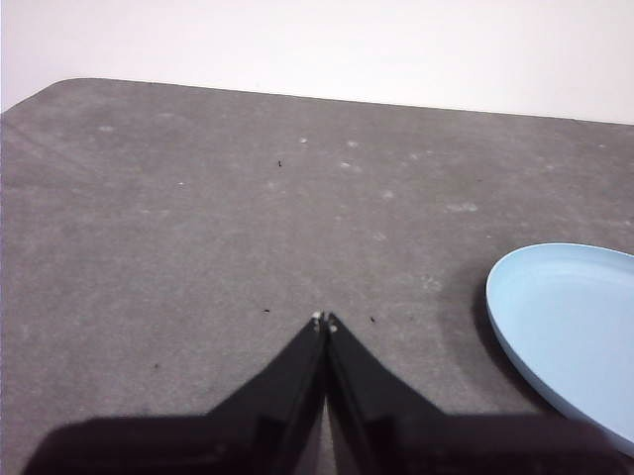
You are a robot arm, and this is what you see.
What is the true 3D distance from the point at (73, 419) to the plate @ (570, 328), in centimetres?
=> 31.6 centimetres.
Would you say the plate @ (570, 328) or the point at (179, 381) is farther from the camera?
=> The plate @ (570, 328).
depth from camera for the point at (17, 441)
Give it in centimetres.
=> 21.4 centimetres.
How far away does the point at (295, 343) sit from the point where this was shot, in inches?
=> 4.3 inches.
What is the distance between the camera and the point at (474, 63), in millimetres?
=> 737 millimetres.
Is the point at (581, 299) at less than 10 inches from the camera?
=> No.
